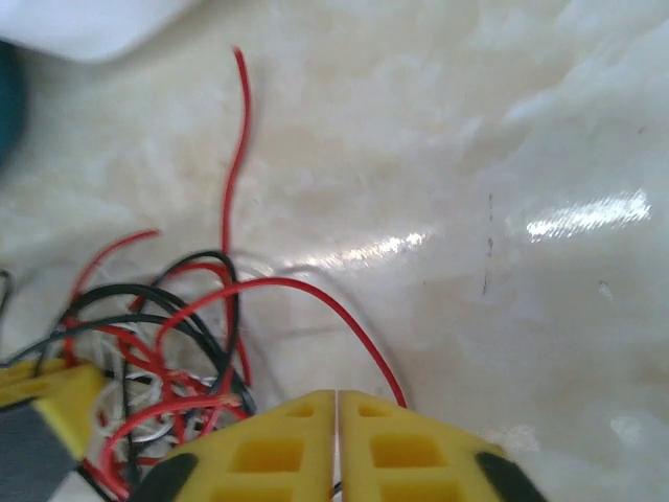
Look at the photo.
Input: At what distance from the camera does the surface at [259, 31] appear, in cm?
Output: 17.3
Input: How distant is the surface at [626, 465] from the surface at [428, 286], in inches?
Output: 3.8
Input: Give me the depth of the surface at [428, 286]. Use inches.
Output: 6.4
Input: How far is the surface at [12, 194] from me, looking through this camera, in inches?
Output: 8.7
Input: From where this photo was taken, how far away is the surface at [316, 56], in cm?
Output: 16.7
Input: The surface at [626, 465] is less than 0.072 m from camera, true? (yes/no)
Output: No
